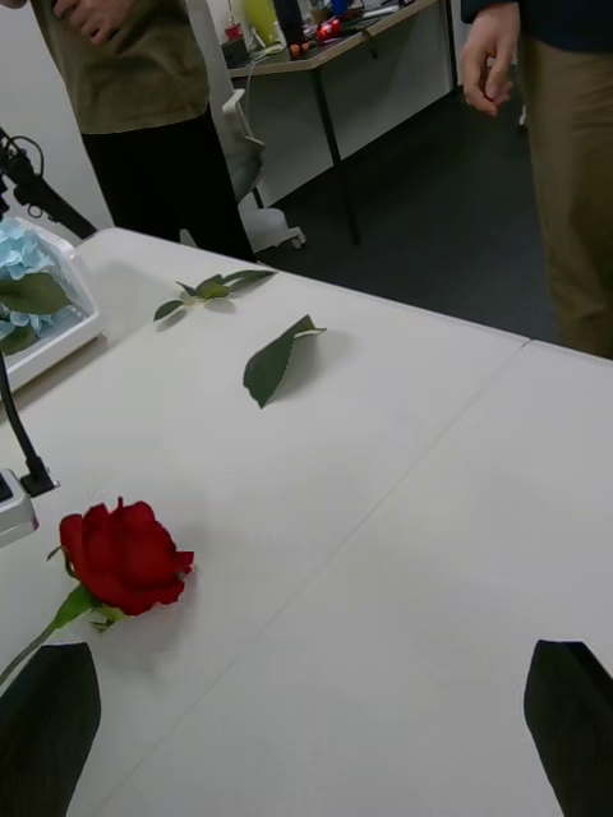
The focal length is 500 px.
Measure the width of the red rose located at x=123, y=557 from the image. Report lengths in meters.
I'd say 0.083 m.
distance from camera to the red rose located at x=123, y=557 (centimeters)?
I'd say 32.1 cm.
